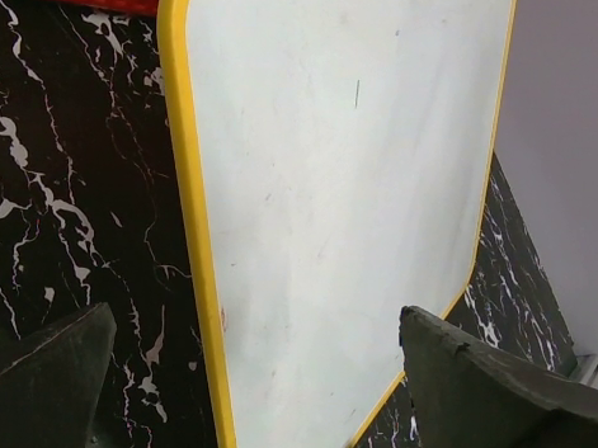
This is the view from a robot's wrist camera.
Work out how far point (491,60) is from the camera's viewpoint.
37.7cm.
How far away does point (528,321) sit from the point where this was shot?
65.2cm.
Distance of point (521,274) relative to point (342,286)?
52.0cm.
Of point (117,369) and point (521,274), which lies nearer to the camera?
Point (117,369).
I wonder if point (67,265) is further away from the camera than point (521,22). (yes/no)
No.
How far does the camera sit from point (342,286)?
24.6cm.
